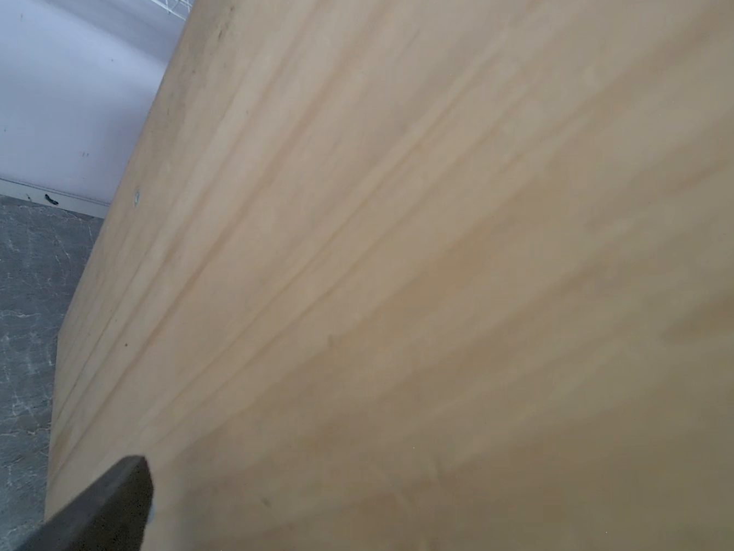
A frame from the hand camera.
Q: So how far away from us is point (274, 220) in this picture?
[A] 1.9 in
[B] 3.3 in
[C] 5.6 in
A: B
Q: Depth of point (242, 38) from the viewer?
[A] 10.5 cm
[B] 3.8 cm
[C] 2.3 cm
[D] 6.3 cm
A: A
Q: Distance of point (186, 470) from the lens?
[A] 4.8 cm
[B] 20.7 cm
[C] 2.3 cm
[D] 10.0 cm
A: D
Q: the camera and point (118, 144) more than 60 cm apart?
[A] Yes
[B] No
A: B
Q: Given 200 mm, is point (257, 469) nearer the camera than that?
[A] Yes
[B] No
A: A
